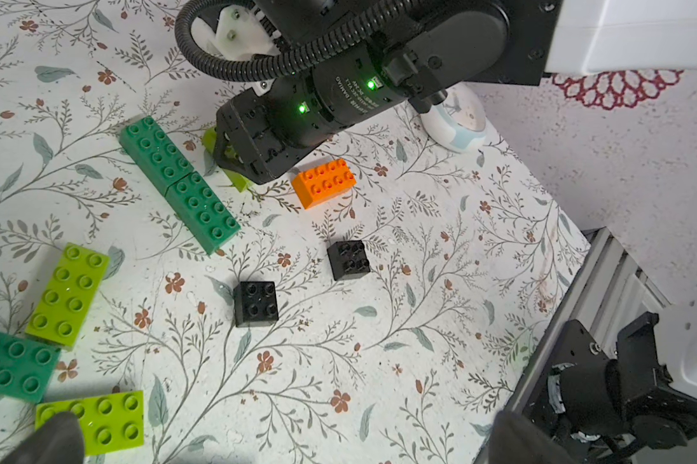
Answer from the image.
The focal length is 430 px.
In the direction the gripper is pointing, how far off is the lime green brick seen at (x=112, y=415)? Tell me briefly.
Around 12.5 centimetres forward.
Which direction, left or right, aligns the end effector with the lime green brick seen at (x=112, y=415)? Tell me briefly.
Left for the lime green brick seen at (x=112, y=415).
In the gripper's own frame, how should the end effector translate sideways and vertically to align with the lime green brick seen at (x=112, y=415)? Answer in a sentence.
Shift 11.8 centimetres left and 16.2 centimetres down.
